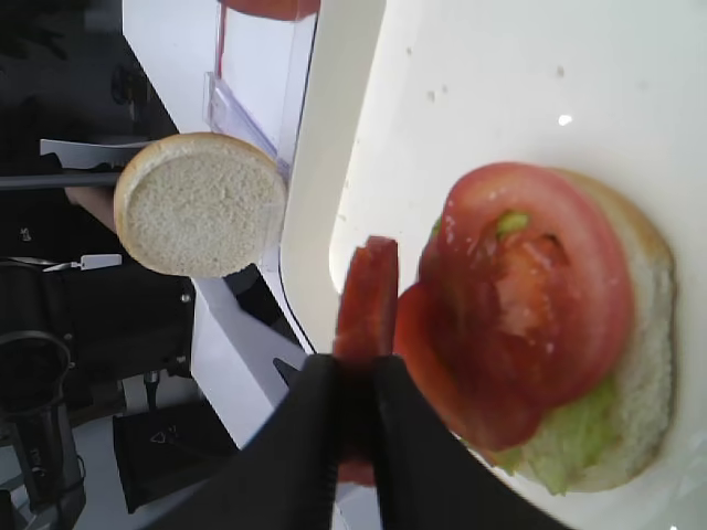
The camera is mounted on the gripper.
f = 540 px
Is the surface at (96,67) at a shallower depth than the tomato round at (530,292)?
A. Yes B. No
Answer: B
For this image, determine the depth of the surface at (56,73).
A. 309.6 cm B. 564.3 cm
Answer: A
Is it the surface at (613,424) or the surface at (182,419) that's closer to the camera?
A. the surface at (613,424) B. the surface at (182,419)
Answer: A
